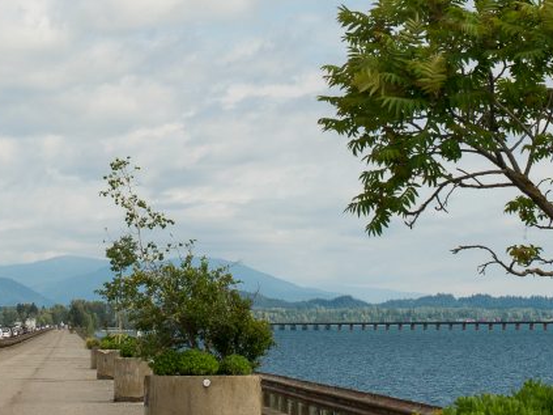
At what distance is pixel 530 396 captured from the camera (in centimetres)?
1172

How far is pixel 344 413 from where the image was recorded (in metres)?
20.6

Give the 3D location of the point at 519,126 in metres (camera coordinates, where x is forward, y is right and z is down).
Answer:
(12.14, 2.23, -0.75)

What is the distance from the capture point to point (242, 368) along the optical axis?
18302 mm

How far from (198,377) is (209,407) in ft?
1.46

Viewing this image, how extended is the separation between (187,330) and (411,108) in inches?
459

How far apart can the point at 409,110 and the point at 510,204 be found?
9.88 feet

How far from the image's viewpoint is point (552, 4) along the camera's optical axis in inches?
443

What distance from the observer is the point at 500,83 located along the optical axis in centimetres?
1204

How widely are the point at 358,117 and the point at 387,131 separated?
0.31 meters

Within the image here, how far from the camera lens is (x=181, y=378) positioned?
57.3ft

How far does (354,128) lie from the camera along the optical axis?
12.7 metres

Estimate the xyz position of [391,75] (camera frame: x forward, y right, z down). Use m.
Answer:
(11.20, 0.98, -1.14)

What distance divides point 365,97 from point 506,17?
144 centimetres

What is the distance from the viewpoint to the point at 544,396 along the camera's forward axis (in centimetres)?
1184

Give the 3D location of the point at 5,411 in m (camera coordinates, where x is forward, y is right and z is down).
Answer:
(26.95, -5.68, 4.28)

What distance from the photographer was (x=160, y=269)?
29.1 metres
